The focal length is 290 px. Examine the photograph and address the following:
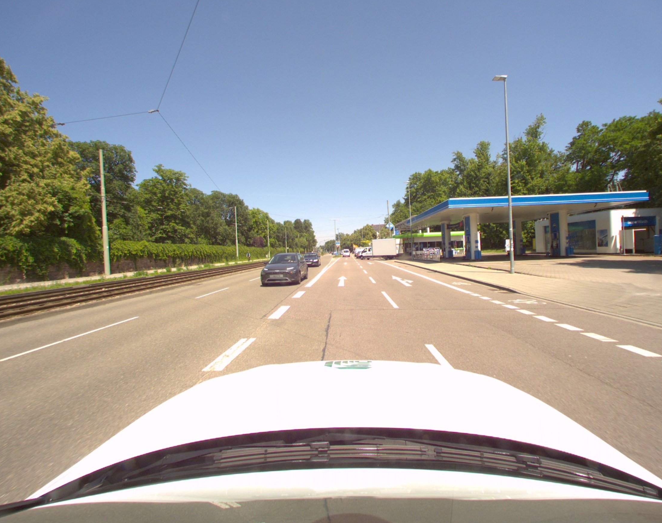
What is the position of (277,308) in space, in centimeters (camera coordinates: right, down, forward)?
(-138, 121, 787)

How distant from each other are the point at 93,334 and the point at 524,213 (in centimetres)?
3599

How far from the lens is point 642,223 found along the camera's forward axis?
91.2 feet

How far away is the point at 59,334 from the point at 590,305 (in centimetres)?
1238

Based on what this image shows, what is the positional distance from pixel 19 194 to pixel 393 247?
39.1m

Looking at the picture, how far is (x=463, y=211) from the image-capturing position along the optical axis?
26799mm

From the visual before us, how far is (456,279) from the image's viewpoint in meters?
15.0

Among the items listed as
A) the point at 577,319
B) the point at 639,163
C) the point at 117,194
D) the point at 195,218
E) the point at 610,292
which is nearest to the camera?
the point at 577,319

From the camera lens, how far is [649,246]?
94.9 ft

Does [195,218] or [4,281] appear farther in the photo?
[195,218]

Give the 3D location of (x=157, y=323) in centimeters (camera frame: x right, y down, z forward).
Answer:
(-383, 135, 672)

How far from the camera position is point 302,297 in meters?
9.65

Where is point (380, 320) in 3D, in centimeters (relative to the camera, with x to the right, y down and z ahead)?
(109, 125, 629)

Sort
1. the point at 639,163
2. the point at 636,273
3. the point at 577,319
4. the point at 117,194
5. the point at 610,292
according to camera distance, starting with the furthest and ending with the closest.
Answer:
the point at 117,194 → the point at 639,163 → the point at 636,273 → the point at 610,292 → the point at 577,319

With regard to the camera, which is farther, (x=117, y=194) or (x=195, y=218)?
(x=195, y=218)

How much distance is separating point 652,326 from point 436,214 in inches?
937

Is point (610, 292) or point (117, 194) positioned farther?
point (117, 194)

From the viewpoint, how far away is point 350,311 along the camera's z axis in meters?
7.20

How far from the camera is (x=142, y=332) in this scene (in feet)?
19.8

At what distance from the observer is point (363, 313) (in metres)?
7.06

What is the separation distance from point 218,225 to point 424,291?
182ft

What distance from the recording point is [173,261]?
3634 centimetres

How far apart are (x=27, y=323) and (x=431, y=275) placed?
55.2 feet
